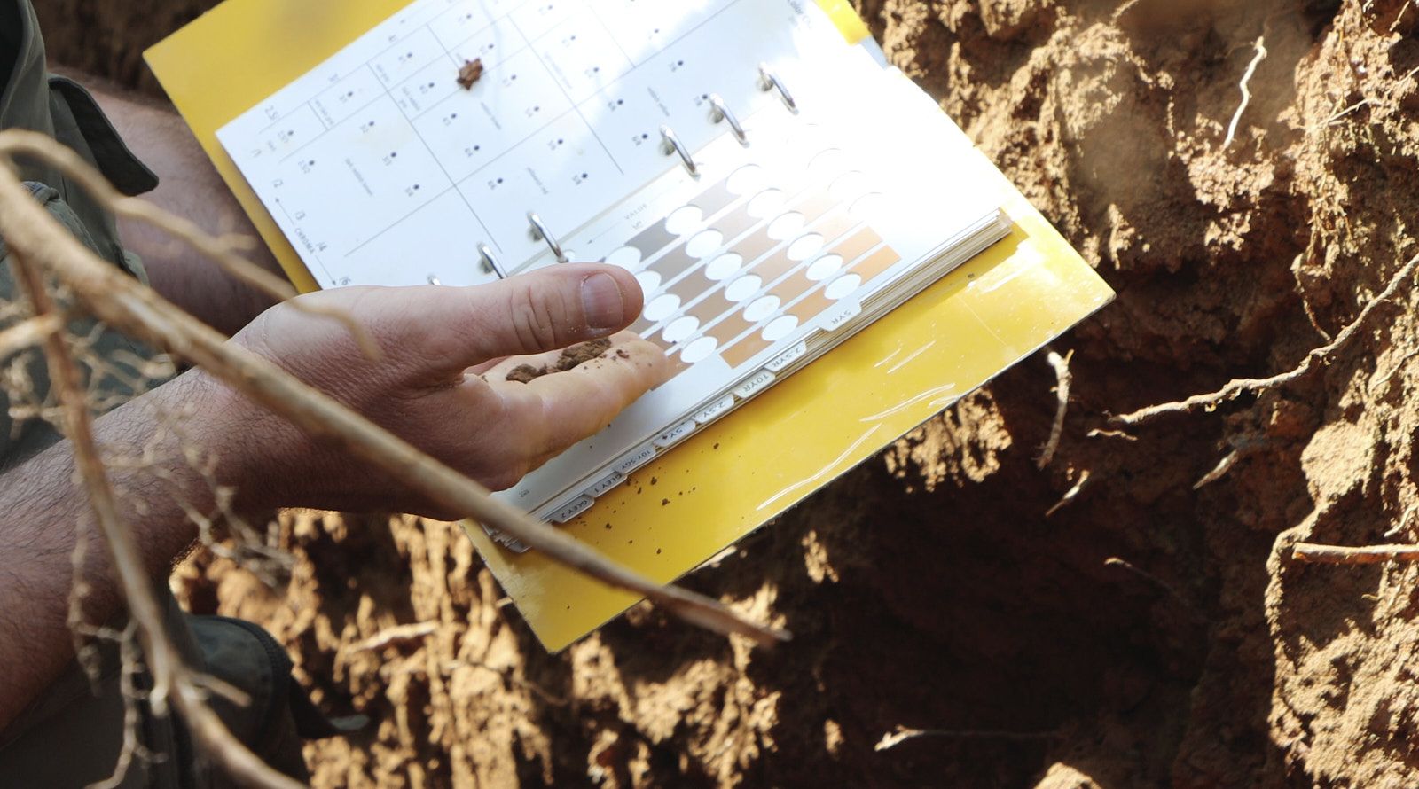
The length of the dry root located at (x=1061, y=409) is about 45mm.
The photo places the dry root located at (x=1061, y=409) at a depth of 582mm.
